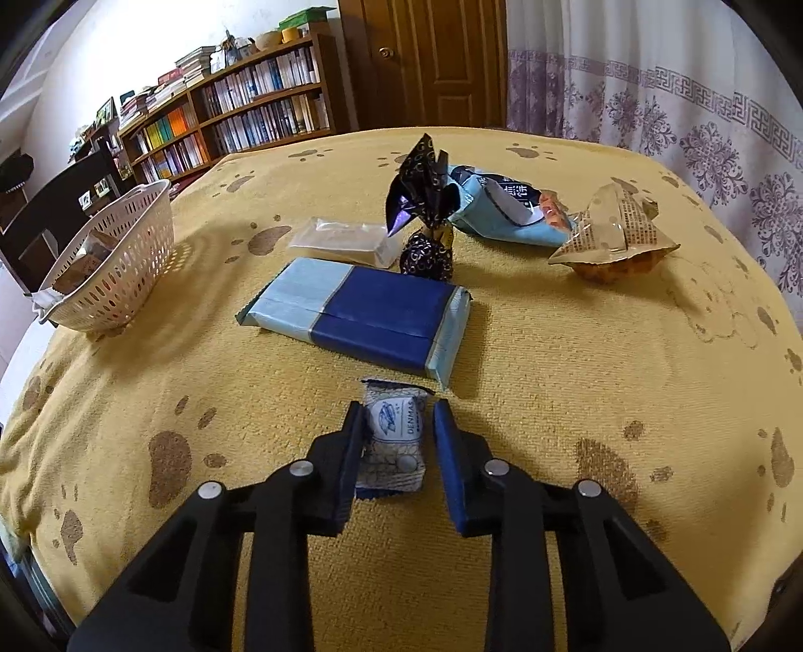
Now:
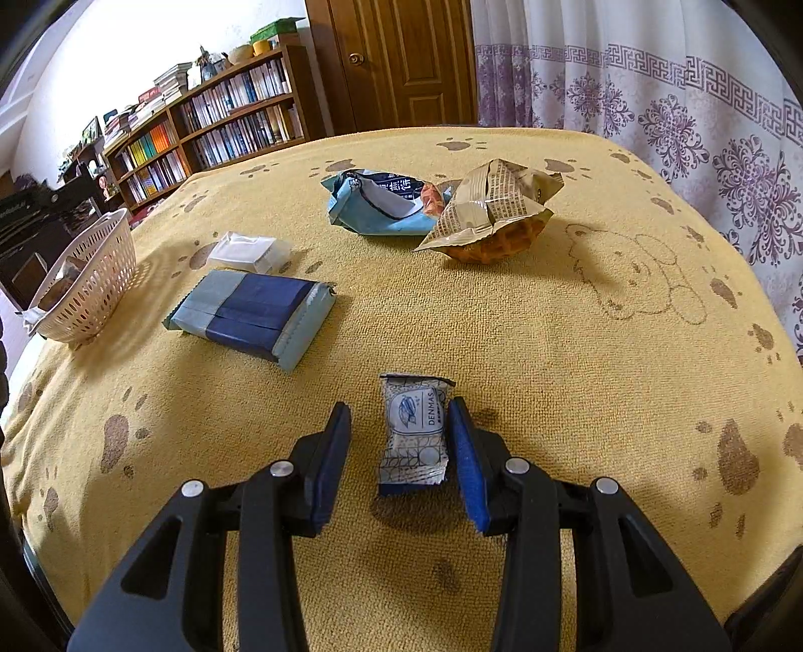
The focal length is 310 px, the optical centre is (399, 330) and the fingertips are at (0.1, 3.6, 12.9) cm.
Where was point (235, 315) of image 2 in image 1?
[356, 315]
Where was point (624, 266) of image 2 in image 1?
[700, 293]
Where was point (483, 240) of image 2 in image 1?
[617, 262]
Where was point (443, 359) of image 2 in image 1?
[593, 374]
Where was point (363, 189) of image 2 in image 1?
[488, 190]
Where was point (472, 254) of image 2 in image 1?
[598, 272]
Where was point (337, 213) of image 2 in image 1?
[466, 211]
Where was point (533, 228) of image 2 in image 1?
[657, 257]
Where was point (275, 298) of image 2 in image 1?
[414, 300]
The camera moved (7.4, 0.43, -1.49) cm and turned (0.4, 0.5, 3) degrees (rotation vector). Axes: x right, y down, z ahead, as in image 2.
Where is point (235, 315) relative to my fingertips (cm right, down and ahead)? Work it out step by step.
In image 1: (356, 315)
Lens distortion: too large to triangulate
Estimated depth ≈ 16.4 cm
Right of the camera ≈ -9.7 cm
Down from the camera ≈ -0.9 cm
From the fingertips = (right, down, depth) - fingertips = (-9.7, -0.9, 16.4) - (0.1, 3.6, 12.9) = (-9.8, -4.5, 3.5) cm
Would the fingertips close on that exact spot? no
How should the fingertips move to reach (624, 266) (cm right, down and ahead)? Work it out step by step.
In image 1: (700, 293)
Lens distortion: too large to triangulate
Estimated depth ≈ 16.6 cm
Right of the camera ≈ 15.3 cm
Down from the camera ≈ -4.3 cm
From the fingertips = (right, down, depth) - fingertips = (15.3, -4.3, 16.6) - (0.1, 3.6, 12.9) = (15.2, -7.9, 3.7) cm
Would the fingertips close on that exact spot? no
